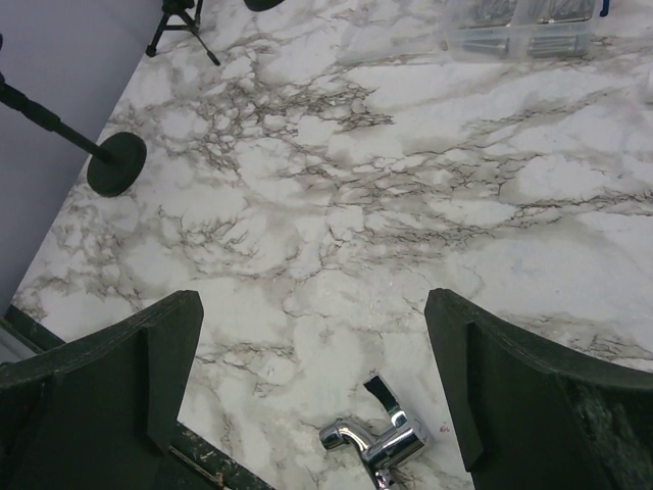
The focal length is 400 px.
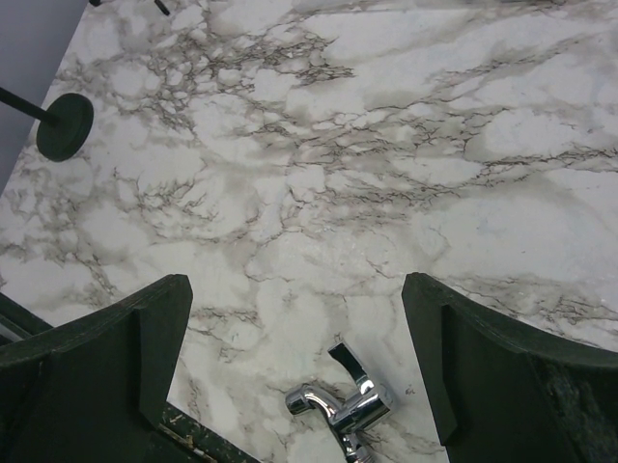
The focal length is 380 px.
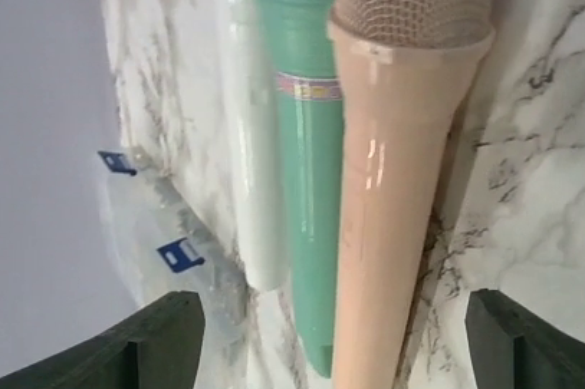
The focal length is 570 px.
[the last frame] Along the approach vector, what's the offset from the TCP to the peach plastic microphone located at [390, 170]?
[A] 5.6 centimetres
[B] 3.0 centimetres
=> A
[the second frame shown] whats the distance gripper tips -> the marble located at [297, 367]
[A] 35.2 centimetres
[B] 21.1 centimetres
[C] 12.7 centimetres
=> B
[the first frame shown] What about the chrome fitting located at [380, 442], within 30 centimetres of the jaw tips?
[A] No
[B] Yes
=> B
